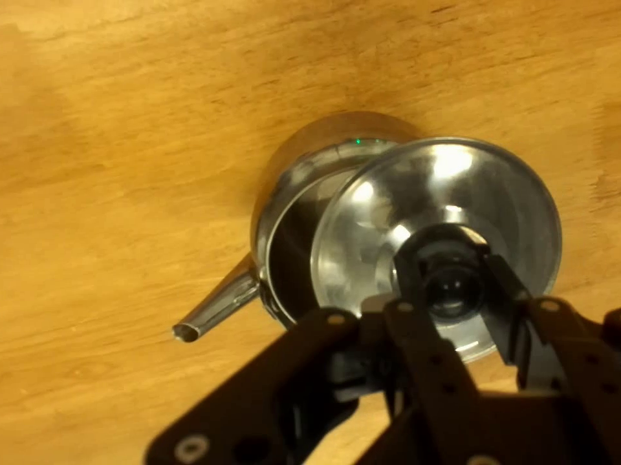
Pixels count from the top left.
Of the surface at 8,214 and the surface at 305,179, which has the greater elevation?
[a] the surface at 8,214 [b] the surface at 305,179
[b] the surface at 305,179
